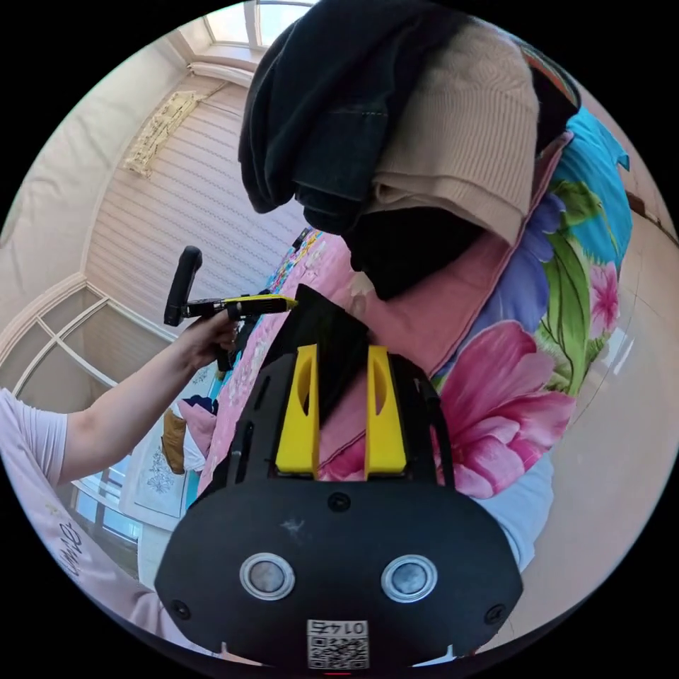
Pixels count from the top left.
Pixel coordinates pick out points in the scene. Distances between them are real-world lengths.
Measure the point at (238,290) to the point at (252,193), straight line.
Close to 101.5 inches.
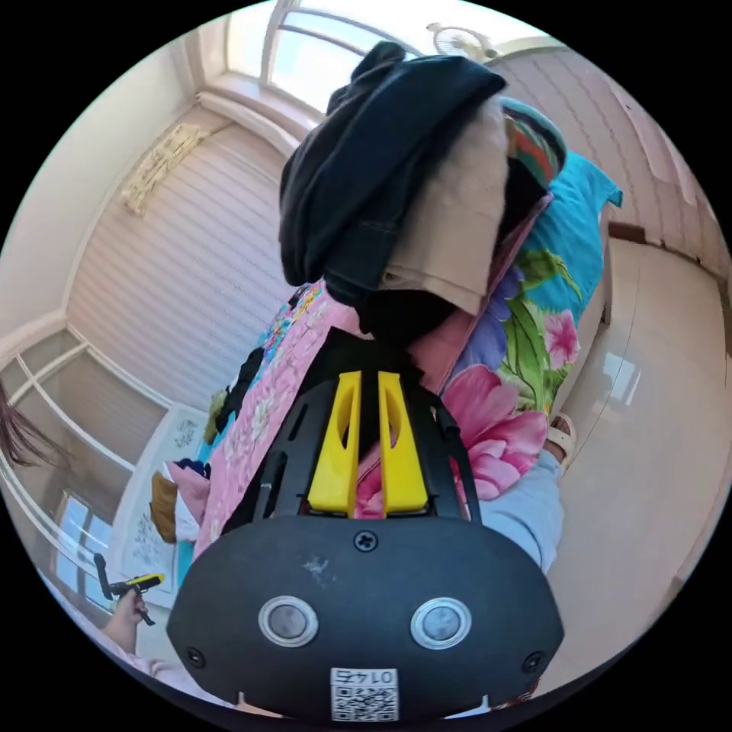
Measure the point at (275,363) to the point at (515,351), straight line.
Close to 35.7 inches.
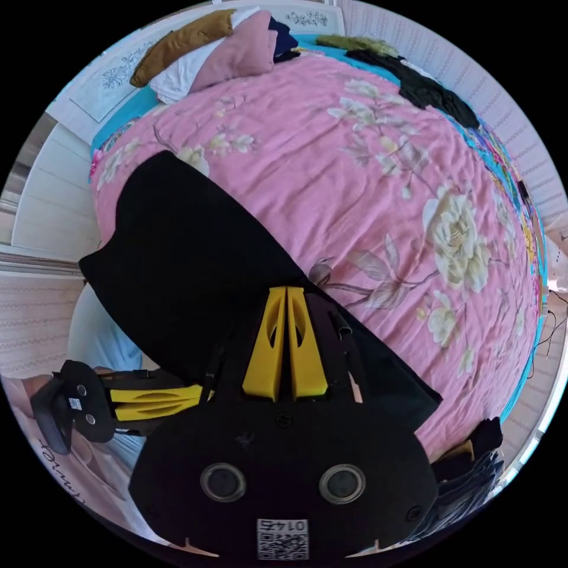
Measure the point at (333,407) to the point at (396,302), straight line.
Close to 8.3 inches.
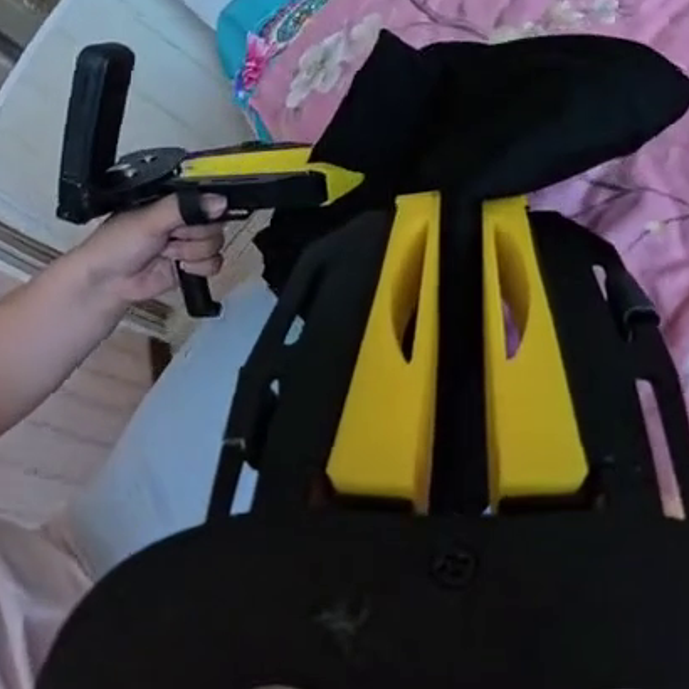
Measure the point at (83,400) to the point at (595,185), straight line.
Close to 80.3 inches.
